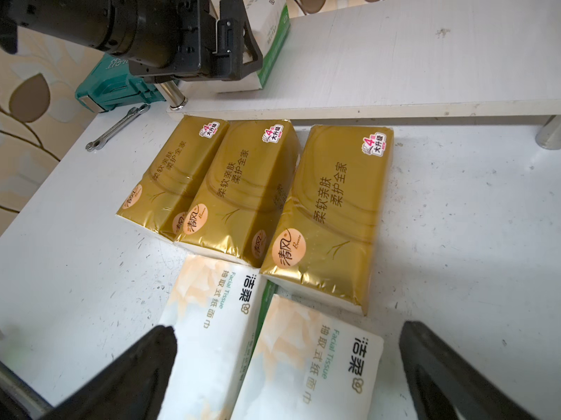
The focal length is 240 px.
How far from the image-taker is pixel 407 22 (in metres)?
0.29

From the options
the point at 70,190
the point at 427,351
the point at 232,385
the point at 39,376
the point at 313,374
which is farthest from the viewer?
the point at 70,190

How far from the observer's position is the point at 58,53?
0.57 meters

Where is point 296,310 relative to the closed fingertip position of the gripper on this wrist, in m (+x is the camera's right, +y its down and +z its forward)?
(0.012, 0.026, 0.094)

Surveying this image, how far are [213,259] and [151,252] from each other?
0.15 m

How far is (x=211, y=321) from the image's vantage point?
0.21 meters

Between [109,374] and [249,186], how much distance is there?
182 millimetres

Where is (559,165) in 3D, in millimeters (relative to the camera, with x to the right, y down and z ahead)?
(276, -41, 229)

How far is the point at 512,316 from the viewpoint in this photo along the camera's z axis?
19.1 centimetres

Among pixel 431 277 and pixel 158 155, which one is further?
pixel 158 155

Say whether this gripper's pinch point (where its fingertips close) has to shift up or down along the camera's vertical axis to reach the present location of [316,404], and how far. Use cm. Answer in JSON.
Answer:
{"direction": "down", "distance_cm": 7.3}

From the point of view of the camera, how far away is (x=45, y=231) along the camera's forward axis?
1.418 ft

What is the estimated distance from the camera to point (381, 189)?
20.1 centimetres

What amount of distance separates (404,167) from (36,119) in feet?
2.56

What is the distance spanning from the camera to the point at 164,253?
0.33 metres

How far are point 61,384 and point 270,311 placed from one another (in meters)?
0.29

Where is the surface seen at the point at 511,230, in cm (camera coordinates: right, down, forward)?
(21.5, 1.7, 21.7)

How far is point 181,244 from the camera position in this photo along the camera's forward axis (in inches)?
9.38

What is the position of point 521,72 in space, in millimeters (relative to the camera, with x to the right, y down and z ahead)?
(223, -119, 212)

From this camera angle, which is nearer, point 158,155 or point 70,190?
point 158,155

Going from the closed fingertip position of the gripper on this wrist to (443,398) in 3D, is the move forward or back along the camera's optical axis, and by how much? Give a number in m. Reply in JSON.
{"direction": "back", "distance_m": 0.019}

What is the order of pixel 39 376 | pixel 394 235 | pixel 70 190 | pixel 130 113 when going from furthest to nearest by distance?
pixel 130 113
pixel 70 190
pixel 39 376
pixel 394 235

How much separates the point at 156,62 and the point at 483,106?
30.0 cm

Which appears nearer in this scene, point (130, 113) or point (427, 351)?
point (427, 351)

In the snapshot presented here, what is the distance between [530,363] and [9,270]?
697 mm

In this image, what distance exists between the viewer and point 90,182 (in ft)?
1.51

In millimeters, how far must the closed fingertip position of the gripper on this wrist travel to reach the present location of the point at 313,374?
95
